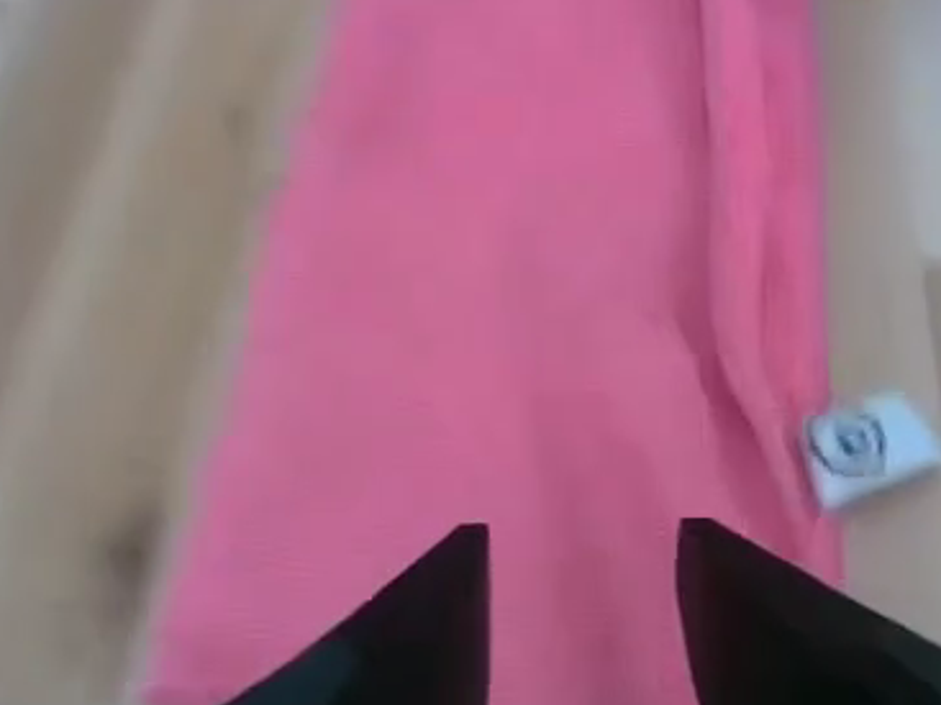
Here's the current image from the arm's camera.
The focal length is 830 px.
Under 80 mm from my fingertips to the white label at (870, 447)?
No.
